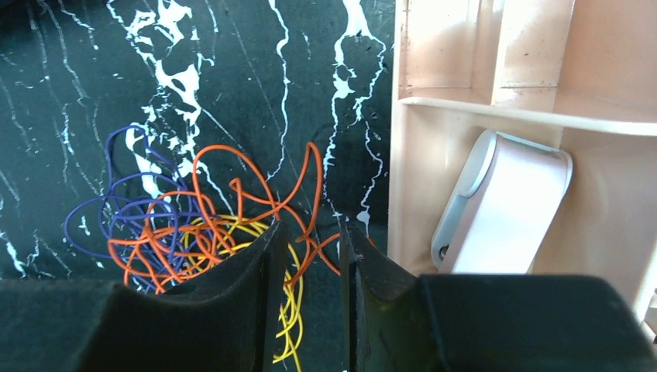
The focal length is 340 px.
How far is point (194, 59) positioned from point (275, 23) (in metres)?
0.050

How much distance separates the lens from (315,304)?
0.219 metres

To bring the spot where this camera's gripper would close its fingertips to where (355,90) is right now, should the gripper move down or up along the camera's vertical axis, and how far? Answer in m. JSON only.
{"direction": "up", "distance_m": 0.066}

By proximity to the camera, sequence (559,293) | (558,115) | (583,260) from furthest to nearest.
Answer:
(583,260), (558,115), (559,293)

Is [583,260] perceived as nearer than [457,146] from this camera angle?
Yes

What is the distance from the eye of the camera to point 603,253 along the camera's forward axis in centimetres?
8.9

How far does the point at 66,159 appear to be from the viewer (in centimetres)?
23.1

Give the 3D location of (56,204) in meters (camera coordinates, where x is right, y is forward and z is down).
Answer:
(-0.206, 0.252, 0.012)

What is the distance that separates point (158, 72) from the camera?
0.615 ft

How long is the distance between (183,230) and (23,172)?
0.143 metres

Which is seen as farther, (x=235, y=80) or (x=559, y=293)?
(x=235, y=80)

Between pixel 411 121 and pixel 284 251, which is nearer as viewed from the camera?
pixel 411 121

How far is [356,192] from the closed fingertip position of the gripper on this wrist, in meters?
0.043

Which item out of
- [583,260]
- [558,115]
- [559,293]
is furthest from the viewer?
[583,260]

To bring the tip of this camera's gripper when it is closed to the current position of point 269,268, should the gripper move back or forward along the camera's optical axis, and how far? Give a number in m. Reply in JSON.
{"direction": "back", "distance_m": 0.039}

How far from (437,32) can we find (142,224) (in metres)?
0.220

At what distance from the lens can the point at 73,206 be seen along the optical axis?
0.247 meters

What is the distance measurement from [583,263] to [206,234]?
197 mm

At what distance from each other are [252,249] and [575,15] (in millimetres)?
138

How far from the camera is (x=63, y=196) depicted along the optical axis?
246mm

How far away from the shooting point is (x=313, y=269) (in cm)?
20.9

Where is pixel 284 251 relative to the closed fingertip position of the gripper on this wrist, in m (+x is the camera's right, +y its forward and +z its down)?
(-0.012, 0.001, 0.010)

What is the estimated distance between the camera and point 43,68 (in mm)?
208

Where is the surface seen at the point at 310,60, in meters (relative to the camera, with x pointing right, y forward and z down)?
(-0.009, 0.163, -0.063)

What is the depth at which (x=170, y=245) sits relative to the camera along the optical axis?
22.8 cm

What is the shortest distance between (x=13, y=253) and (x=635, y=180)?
41.0 cm

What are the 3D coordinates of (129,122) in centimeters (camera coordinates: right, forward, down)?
(-12.3, 20.5, -4.2)
